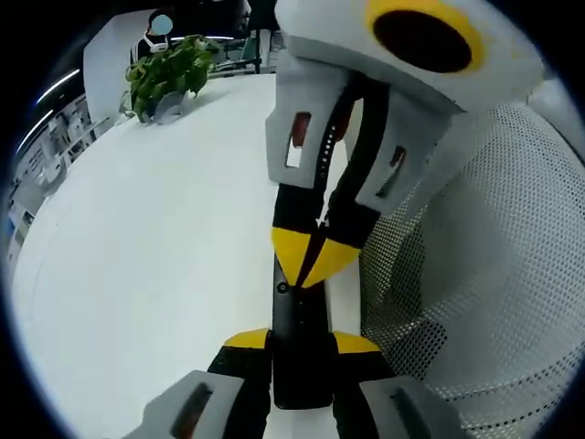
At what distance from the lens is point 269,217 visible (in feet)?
0.625

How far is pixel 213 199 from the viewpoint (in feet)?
0.658

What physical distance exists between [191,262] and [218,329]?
0.220 ft

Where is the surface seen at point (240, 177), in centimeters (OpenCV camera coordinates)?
(-7.7, -7.2, 22.7)

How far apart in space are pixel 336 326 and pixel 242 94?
74.5cm

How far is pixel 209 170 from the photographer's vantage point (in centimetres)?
23.4

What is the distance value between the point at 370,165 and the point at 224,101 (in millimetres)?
645

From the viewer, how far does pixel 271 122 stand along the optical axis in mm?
68

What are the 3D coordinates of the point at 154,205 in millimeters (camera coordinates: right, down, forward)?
(-188, -38, 190)

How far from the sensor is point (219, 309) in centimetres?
13.1

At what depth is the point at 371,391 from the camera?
0.044m

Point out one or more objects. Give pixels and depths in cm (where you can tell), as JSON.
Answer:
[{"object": "small round button", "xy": [281, 287], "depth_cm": 13.1}, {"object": "slim black remote control", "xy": [298, 320], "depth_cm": 11.4}, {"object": "potted green plant", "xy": [169, 78]}, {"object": "white table", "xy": [137, 256], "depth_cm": 14.6}]

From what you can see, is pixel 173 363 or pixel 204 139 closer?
pixel 173 363

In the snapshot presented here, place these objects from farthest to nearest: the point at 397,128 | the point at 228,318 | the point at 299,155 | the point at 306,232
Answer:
1. the point at 299,155
2. the point at 228,318
3. the point at 306,232
4. the point at 397,128

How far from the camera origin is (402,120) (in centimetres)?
6.0

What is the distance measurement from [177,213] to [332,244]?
0.183 m

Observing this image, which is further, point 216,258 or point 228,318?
point 216,258

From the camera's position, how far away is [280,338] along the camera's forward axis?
106mm
